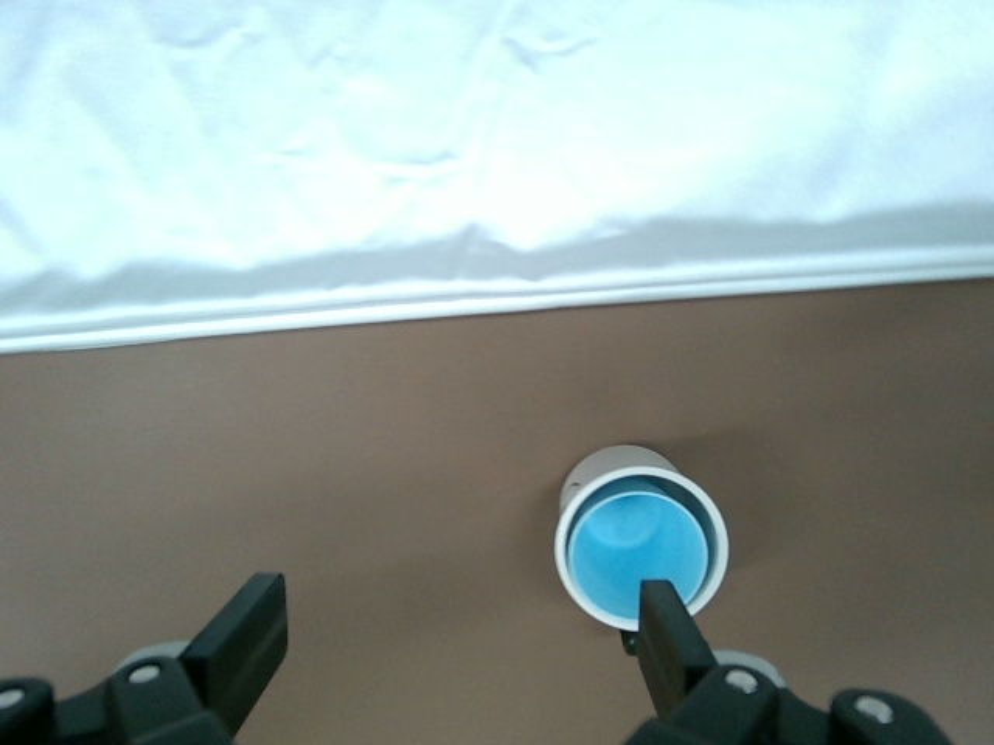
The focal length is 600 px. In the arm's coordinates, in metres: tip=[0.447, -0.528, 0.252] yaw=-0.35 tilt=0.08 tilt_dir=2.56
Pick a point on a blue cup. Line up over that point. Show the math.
Blue cup: pixel (628, 545)
Where the gripper would land: (517, 443)
Gap right in the image ≈ 0.068 m
Gap up in the image ≈ -0.049 m
Image right, in the arm's axes = (cos(yaw), sin(yaw)) = (cos(-0.35), sin(-0.35)) = (0.939, -0.343)
Image up, in the arm's axes = (-sin(yaw), cos(yaw)) = (0.343, 0.939)
Move = gap right · image right + gap up · image up = 0.068 · (0.939, -0.343) + (-0.049) · (0.343, 0.939) = (0.047, -0.069) m
Goal = tip + move = (0.447, -0.528) + (0.047, -0.069) = (0.494, -0.597) m
Distance to move = √(0.047² + (-0.069)²) = 0.083 m
Lined up already (within 0.02 m)? 0.083 ≥ 0.02, so no
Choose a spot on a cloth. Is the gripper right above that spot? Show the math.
Cloth: pixel (466, 140)
Where the gripper would land: (517, 443)
Gap right in the image ≈ -0.030 m
Gap up in the image ≈ 0.205 m
Image right, in the arm's axes = (cos(yaw), sin(yaw)) = (cos(-0.35), sin(-0.35)) = (0.939, -0.343)
Image up, in the arm's axes = (-sin(yaw), cos(yaw)) = (0.343, 0.939)
Move = gap right · image right + gap up · image up = -0.030 · (0.939, -0.343) + 0.205 · (0.343, 0.939) = (0.042, 0.203) m
Goal = tip + move = (0.447, -0.528) + (0.042, 0.203) = (0.489, -0.325) m
Distance to move = √(0.042² + 0.203²) = 0.207 m
Lined up (within 0.02 m)? 0.207 ≥ 0.02, so no
